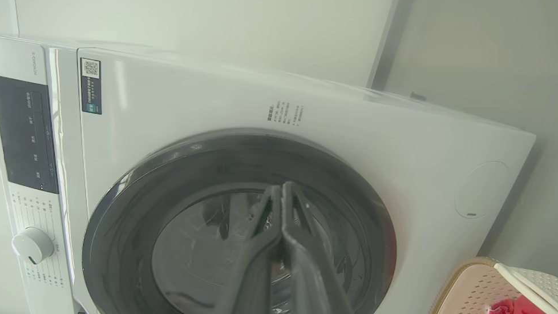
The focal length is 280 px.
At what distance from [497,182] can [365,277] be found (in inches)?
11.20

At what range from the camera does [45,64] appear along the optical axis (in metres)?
0.288

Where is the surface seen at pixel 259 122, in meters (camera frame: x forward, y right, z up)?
(0.360, -0.025, 0.044)

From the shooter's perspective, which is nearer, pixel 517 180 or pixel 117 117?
pixel 117 117

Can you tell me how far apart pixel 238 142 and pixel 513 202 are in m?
0.513

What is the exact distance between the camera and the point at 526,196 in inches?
18.51

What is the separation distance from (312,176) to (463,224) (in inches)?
13.32

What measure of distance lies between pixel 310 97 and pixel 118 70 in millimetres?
226

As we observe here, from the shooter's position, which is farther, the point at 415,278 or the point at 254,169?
the point at 415,278

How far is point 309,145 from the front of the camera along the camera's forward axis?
13.55 inches

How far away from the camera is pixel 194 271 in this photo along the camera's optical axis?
18.73 inches

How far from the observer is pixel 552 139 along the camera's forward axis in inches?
17.14

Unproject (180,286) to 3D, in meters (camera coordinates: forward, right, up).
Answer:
(0.466, -0.169, -0.220)

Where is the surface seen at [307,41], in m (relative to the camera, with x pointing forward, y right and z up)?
(0.846, 0.083, 0.341)

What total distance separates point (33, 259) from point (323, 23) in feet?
2.769

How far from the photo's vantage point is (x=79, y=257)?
1.204 ft

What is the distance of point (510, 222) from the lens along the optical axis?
1.646ft

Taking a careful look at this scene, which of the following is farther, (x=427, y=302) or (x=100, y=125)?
(x=427, y=302)

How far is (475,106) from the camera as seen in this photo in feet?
2.006

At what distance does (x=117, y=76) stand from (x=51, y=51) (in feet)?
0.210

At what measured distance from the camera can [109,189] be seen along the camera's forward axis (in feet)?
1.139
